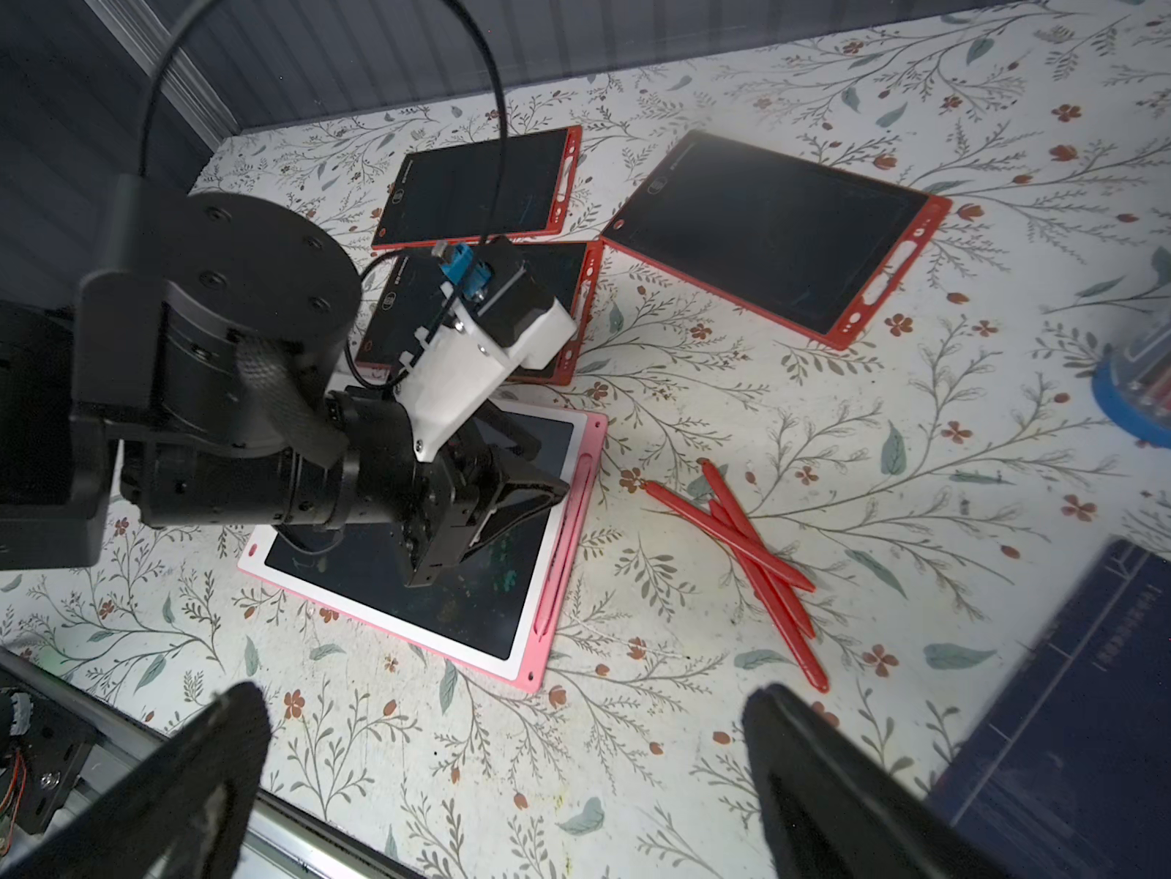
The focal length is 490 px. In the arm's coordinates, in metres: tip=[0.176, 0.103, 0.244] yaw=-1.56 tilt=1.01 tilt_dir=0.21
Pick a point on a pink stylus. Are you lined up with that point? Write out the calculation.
Pink stylus: at (554, 591)
Spot straight below the gripper: (637, 727)
Gap right in the picture ≈ -0.046 m
Gap up in the picture ≈ 0.075 m
Picture right, in the arm's axes = (cos(yaw), sin(yaw)) = (cos(-1.56), sin(-1.56)) = (0.011, -1.000)
Picture up, in the arm's axes = (-sin(yaw), cos(yaw)) = (1.000, 0.011)
Move = gap right × picture right + gap up × picture up = -0.046 × (0.011, -1.000) + 0.075 × (1.000, 0.011) = (0.074, 0.047) m
Target = tip + move = (0.176, 0.103) + (0.074, 0.047) = (0.250, 0.150) m
Length of the move = √(0.074² + 0.047²) = 0.088 m
Lined up (within 0.02 m)? 0.088 ≥ 0.02, so no
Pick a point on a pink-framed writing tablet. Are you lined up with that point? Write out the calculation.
Pink-framed writing tablet: at (529, 631)
Spot straight below the gripper: (637, 727)
Gap right in the picture ≈ -0.064 m
Gap up in the picture ≈ 0.052 m
Picture right, in the arm's axes = (cos(yaw), sin(yaw)) = (cos(-1.56), sin(-1.56)) = (0.011, -1.000)
Picture up, in the arm's axes = (-sin(yaw), cos(yaw)) = (1.000, 0.011)
Move = gap right × picture right + gap up × picture up = -0.064 × (0.011, -1.000) + 0.052 × (1.000, 0.011) = (0.051, 0.065) m
Target = tip + move = (0.176, 0.103) + (0.051, 0.065) = (0.227, 0.168) m
Length of the move = √(0.051² + 0.065²) = 0.083 m
Lined up (within 0.02 m)? 0.083 ≥ 0.02, so no
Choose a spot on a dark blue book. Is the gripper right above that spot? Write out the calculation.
Dark blue book: at (1087, 724)
Spot straight below the gripper: (637, 727)
Gap right in the picture ≈ 0.203 m
Gap up in the picture ≈ 0.001 m
Picture right, in the arm's axes = (cos(yaw), sin(yaw)) = (cos(-1.56), sin(-1.56)) = (0.011, -1.000)
Picture up, in the arm's axes = (-sin(yaw), cos(yaw)) = (1.000, 0.011)
Move = gap right × picture right + gap up × picture up = 0.203 × (0.011, -1.000) + 0.001 × (1.000, 0.011) = (0.003, -0.203) m
Target = tip + move = (0.176, 0.103) + (0.003, -0.203) = (0.179, -0.100) m
Length of the move = √(0.003² + (-0.203)²) = 0.203 m
Lined up (within 0.02 m)? 0.203 ≥ 0.02, so no
